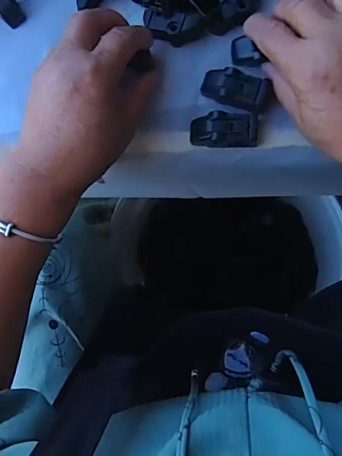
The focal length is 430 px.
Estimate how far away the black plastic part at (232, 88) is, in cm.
32.1
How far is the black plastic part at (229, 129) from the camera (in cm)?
31.8
